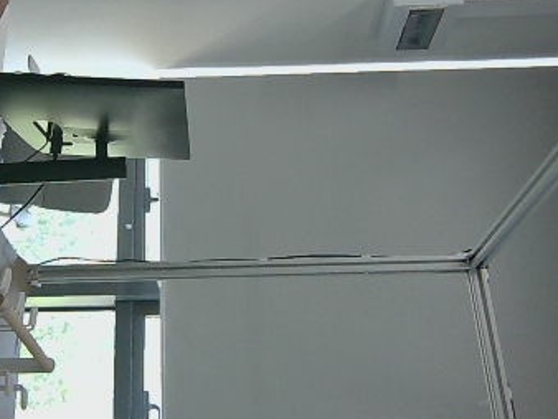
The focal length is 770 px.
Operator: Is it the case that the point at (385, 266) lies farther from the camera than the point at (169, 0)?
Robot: No.
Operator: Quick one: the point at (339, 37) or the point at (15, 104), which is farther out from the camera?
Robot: The point at (339, 37), I'd say.
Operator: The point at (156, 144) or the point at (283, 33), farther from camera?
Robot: The farther one is the point at (283, 33).
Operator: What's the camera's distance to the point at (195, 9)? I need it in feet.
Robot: The camera is 9.0 ft from the point at (195, 9).
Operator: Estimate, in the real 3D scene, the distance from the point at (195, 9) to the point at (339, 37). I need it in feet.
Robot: They're about 1.9 ft apart.
